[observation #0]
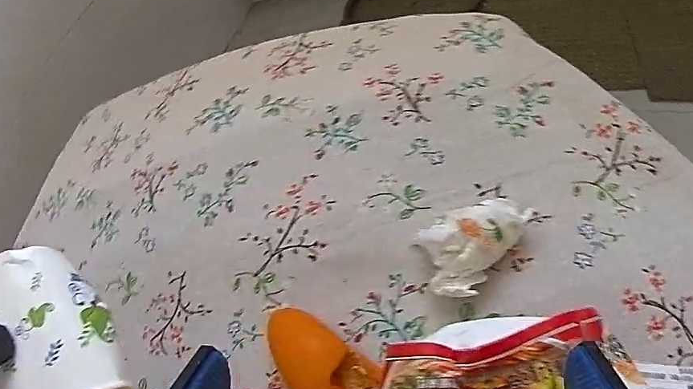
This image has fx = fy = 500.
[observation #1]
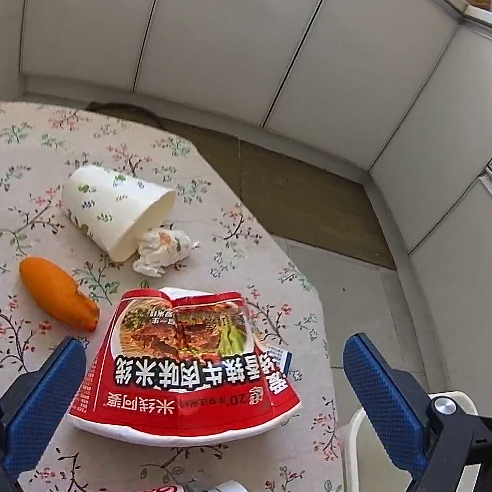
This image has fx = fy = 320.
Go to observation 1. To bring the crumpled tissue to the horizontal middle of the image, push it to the right.
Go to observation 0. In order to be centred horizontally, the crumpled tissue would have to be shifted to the left.
